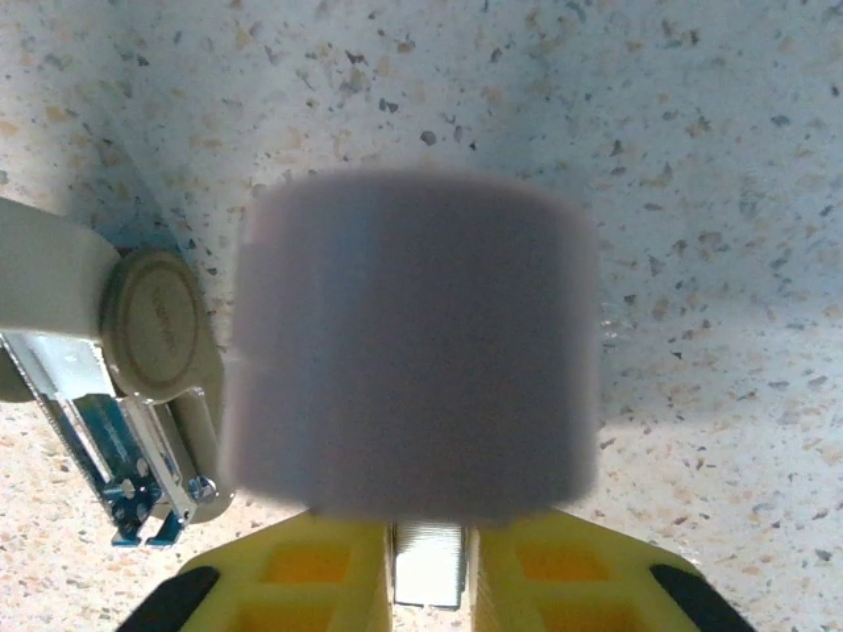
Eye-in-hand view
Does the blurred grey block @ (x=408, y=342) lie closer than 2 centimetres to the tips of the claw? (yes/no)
no

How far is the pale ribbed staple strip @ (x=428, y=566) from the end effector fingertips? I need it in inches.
Something like 0.4 inches.

